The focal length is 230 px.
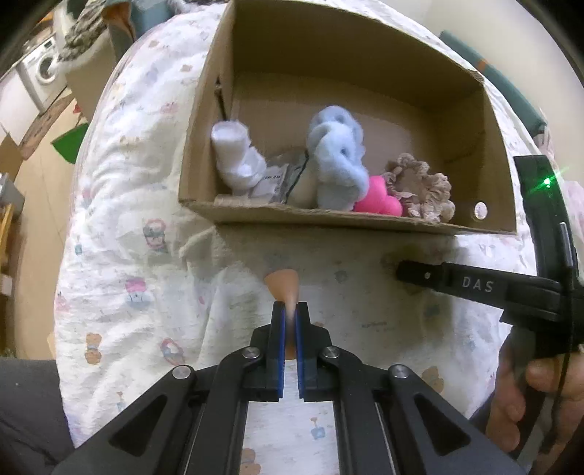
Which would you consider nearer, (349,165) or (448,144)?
(349,165)

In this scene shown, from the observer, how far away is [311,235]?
0.594ft

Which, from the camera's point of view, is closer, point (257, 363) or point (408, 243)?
point (257, 363)

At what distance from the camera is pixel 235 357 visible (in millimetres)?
74

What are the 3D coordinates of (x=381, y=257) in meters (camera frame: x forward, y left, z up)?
(0.189, -0.082, -0.008)

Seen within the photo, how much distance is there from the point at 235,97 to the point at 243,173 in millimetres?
112

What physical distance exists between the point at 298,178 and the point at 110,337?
199 mm

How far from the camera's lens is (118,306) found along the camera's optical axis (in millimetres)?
139

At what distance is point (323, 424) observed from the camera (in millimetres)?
127

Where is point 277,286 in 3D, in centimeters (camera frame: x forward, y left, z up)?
(13.0, 0.7, -2.2)

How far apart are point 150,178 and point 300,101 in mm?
173

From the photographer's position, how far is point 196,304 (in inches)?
5.90

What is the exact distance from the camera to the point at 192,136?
89 millimetres

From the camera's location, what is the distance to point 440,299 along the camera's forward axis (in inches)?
7.15

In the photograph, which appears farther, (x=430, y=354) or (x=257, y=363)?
(x=430, y=354)

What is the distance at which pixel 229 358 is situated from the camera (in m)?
0.073

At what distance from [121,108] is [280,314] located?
29.6cm

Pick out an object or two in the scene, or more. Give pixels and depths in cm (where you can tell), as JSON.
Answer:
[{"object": "washing machine", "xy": [43, 69]}, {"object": "printed white blanket", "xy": [145, 255], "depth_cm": 15.2}, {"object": "fluffy blue scrunchie", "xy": [336, 160], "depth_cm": 12.3}, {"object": "pink rounded sponge", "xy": [377, 199], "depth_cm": 16.4}, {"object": "beige lace scrunchie", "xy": [419, 190]}, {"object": "clear packet", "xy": [281, 179]}]
